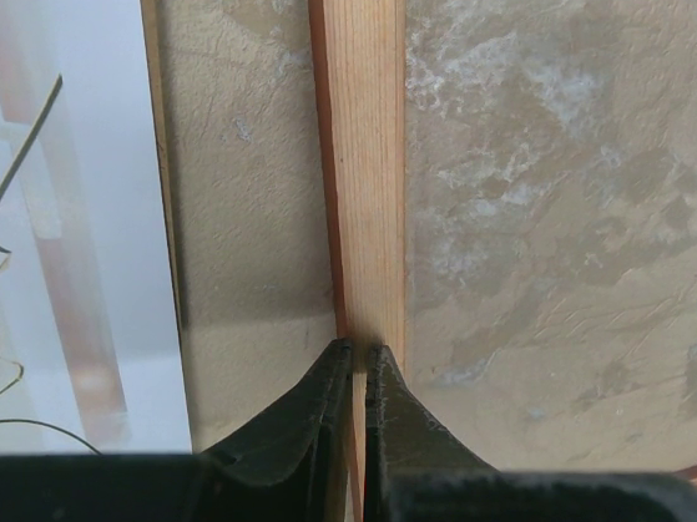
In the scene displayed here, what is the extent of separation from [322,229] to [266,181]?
21mm

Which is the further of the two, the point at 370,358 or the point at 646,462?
the point at 646,462

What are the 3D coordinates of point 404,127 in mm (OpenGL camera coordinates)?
(13, 31, -124)

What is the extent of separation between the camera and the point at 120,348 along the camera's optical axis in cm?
14.6

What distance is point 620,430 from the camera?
23.6 centimetres

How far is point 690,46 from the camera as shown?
141 millimetres

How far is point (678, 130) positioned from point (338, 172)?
10.9cm

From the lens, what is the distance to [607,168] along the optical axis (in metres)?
0.156

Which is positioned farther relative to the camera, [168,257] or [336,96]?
[168,257]

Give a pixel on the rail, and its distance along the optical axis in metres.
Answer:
(364,148), 0.122 metres

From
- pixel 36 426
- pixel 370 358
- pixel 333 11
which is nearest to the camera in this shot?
pixel 333 11

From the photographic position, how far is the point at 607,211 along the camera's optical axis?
0.541 ft

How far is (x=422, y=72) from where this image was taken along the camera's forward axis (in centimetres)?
12.9

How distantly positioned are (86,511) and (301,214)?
0.113 meters

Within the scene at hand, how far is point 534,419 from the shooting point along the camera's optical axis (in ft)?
0.705

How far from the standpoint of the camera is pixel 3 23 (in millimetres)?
104

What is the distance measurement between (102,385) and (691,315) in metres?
0.212

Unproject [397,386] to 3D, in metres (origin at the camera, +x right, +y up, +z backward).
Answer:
(0.010, -0.025, -0.107)
